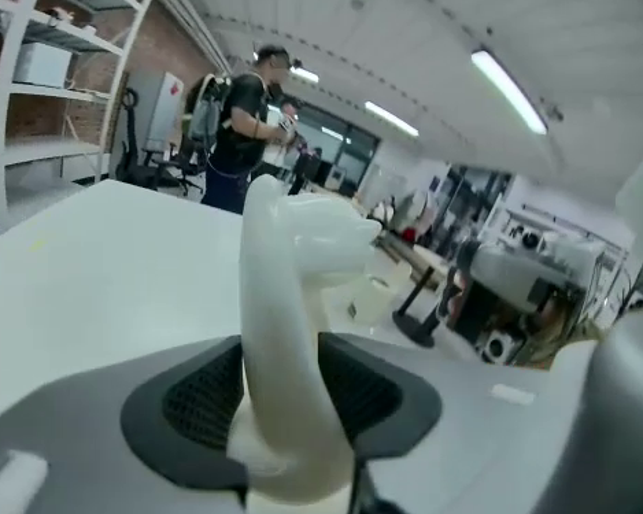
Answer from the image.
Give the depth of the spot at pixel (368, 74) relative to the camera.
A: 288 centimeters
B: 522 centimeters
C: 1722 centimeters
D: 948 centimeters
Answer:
A
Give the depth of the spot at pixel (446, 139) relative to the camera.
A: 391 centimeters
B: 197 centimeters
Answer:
A
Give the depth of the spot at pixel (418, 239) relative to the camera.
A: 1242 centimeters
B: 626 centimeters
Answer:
B
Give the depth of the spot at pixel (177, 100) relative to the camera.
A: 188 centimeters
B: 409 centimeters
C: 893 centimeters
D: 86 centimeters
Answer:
A
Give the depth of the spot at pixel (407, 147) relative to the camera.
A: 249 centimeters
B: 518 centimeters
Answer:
B
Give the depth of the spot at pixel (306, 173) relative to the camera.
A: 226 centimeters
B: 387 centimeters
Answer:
B
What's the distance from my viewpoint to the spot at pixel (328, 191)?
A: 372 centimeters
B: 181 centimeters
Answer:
A
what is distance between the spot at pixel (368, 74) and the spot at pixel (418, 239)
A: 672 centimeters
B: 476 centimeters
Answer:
B
